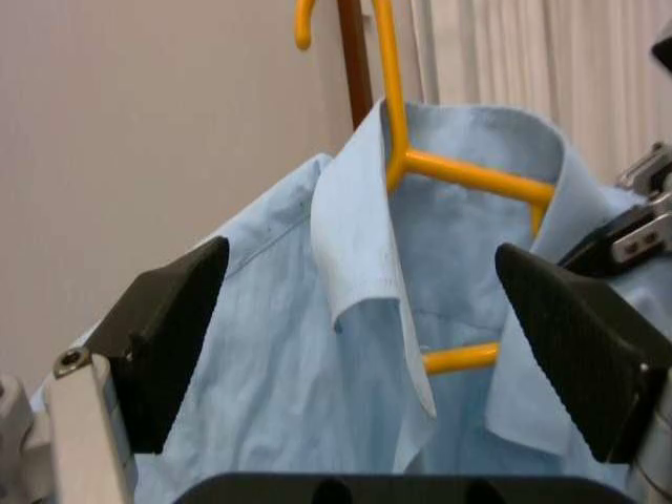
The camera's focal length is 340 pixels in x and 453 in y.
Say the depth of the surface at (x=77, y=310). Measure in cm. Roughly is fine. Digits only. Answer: 45
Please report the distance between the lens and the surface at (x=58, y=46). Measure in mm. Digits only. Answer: 431
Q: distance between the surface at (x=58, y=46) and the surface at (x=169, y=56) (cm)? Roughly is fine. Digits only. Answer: 14
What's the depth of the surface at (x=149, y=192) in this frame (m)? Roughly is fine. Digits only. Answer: 0.51
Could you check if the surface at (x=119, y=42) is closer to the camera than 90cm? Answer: yes
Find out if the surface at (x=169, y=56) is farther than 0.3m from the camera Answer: yes
